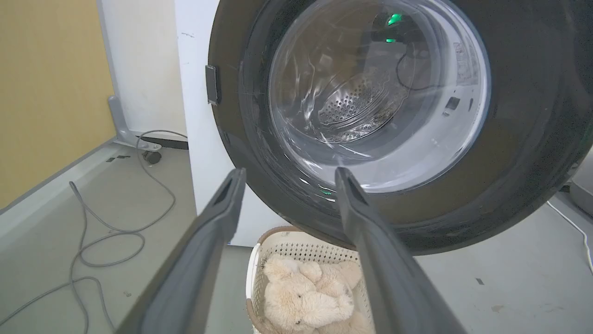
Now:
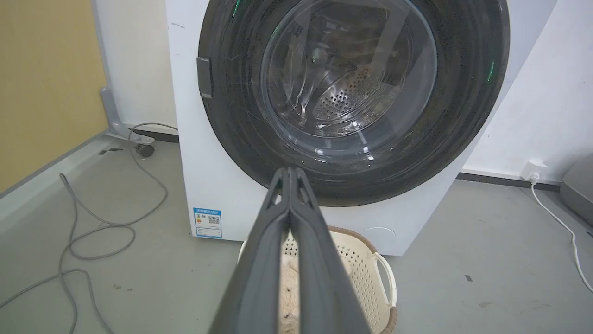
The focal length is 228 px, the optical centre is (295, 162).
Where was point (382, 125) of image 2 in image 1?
[391, 127]
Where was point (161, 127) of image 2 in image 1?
[169, 134]
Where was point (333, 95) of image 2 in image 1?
[339, 99]
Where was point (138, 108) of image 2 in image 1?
[145, 116]
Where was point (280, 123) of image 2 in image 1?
[285, 128]
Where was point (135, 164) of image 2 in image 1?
[143, 171]
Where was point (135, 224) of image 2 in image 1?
[144, 231]
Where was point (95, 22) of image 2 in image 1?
[102, 32]
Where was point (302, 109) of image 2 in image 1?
[307, 114]
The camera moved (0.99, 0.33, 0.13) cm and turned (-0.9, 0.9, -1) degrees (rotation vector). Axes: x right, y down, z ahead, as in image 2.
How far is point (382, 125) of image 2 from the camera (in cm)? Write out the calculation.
In image 1: (391, 127)
Lens distortion: small
Without the rotation = (391, 127) rotated by (0.9, -0.9, 1) degrees = (388, 125)
Shift in x = 388 - 382 = 6 px, too small to triangulate
Estimated depth ≈ 49.9 cm
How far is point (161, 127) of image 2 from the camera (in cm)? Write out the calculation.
In image 1: (169, 134)
Lens distortion: small
Without the rotation = (169, 134) rotated by (0.9, -0.9, 1) degrees = (165, 128)
Shift in x = 165 - 161 = 4 px, too small to triangulate
Estimated depth ≈ 104.0 cm
